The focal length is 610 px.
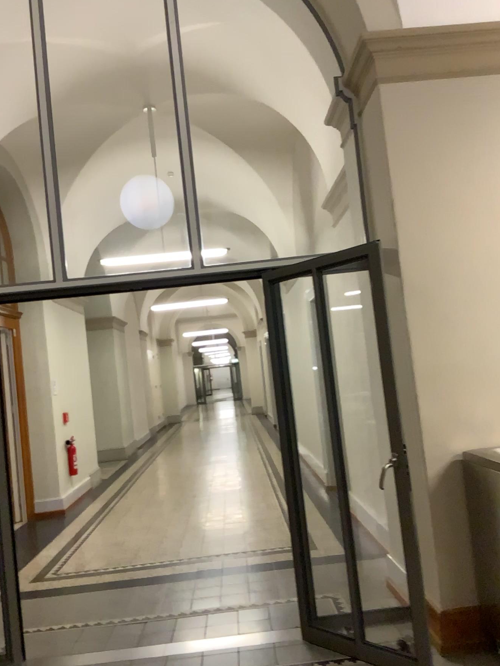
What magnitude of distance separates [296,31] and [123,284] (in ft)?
6.99

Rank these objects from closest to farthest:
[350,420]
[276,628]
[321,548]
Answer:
[276,628] < [350,420] < [321,548]

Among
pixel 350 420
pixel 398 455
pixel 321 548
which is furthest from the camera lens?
pixel 321 548

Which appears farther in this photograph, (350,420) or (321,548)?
(321,548)

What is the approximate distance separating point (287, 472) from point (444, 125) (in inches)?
83.5

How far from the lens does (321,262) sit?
317 cm

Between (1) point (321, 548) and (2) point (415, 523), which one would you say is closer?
(2) point (415, 523)

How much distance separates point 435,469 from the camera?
125 inches

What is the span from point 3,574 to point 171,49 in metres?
3.28

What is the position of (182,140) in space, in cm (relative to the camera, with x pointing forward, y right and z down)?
(371, -41, -118)

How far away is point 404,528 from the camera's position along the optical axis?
9.53 ft

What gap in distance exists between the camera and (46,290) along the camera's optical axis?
3648 millimetres

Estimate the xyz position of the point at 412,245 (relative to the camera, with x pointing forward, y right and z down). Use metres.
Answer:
(3.25, 0.87, -0.47)

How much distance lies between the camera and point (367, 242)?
10.0 ft

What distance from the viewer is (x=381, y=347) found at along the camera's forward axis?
2926mm

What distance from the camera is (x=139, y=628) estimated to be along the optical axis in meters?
3.75

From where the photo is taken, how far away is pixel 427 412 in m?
3.19

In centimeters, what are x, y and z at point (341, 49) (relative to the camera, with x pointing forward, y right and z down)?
(365, 55, -170)

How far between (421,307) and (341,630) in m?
1.76

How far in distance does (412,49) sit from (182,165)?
145cm

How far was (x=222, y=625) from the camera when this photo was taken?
368 cm

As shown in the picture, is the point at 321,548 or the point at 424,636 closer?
the point at 424,636

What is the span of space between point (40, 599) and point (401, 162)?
12.5 feet
